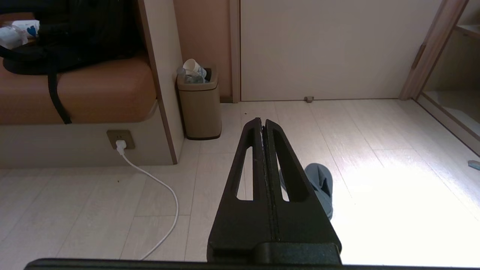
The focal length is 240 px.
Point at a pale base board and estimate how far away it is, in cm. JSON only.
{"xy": [39, 145], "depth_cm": 94.0}
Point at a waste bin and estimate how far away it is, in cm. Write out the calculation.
Pixel: (199, 94)
Opposite edges: (181, 106), (219, 101)
Size in pixels = √((219 - 181)² + (106 - 101)²) = 38 px
True size ≈ 16.5 cm
Depth = focal length × true size / size in pixels = 240 × 16.5 / 38 = 104.2 cm
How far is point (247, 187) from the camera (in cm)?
94.9
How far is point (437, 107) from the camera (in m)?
1.26
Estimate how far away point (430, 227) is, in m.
0.81
